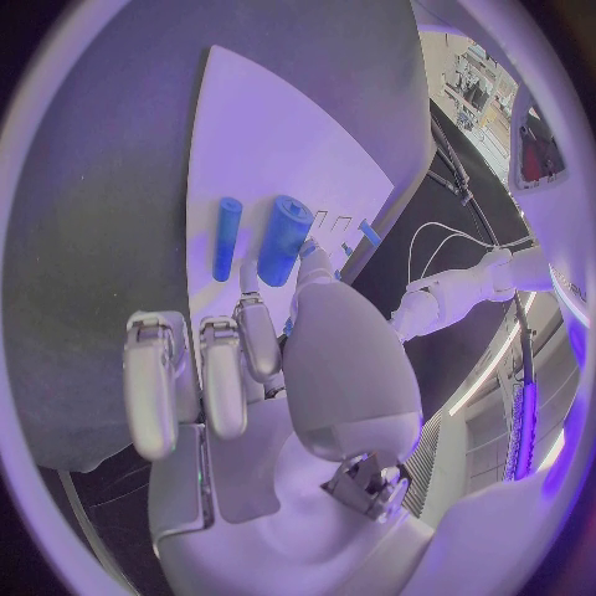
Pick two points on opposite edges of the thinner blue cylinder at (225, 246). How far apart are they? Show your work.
Actual size ≈ 5.0 cm
Edge pixels: (221, 281), (231, 197)
Apparent size = √((231 − 221)² + (281 − 197)²) = 85 px
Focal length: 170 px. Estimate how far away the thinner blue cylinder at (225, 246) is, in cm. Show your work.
Depth = focal length × actual size ÷ apparent size = 170 × 5.0 ÷ 85 = 10.0 cm
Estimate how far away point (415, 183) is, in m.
0.421
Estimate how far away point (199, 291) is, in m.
0.129
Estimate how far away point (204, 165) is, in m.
0.070
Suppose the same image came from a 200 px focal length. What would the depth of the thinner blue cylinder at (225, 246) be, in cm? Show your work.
Depth = focal length × actual size ÷ apparent size = 200 × 5.0 ÷ 85 = 11.8 cm
